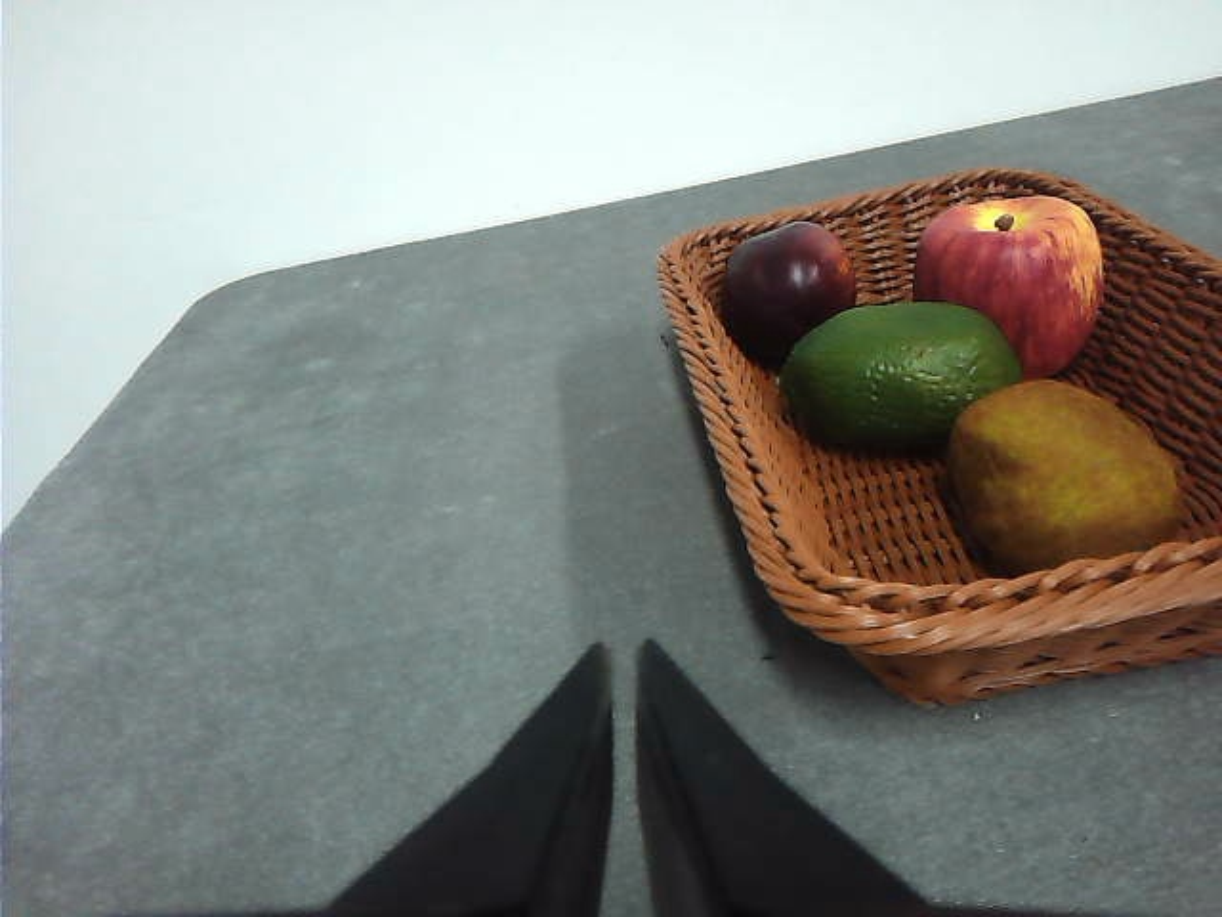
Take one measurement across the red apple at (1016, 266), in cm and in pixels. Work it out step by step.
Physical size: about 7.1 cm
Opposite edges: (943, 214), (1094, 321)
Apparent size = sqrt((1094 - 943)^2 + (321 - 214)^2) = 185 px
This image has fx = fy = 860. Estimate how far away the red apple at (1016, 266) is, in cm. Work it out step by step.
Depth = focal length * physical size / apparent size = 860 * 7.1 / 185 = 33.0 cm
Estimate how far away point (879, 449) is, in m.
0.331
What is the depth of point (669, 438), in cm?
39.5
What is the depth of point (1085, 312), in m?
0.334
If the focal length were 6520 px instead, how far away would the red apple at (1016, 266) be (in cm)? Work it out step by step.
Depth = focal length * physical size / apparent size = 6520 * 7.1 / 185 = 250.2 cm
